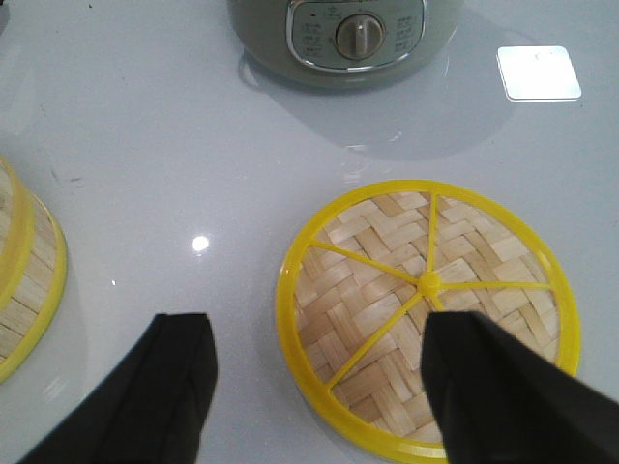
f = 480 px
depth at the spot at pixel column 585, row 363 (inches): 13.7
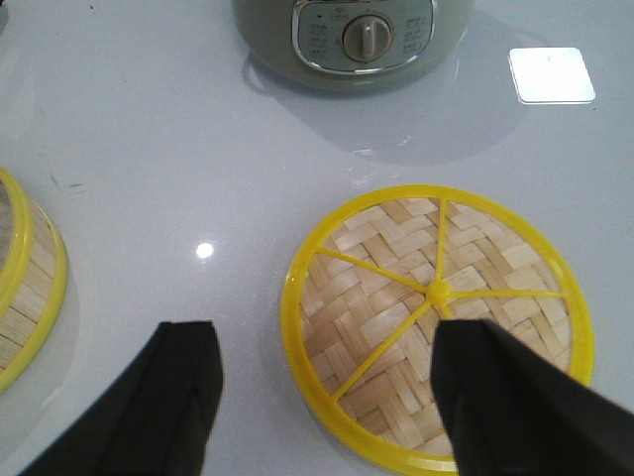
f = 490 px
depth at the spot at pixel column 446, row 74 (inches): 20.0
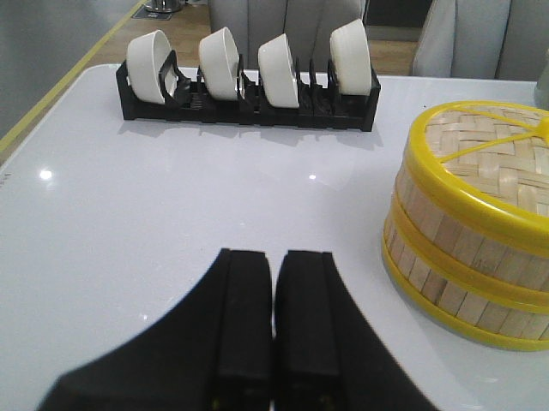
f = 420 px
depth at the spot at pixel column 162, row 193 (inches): 21.1
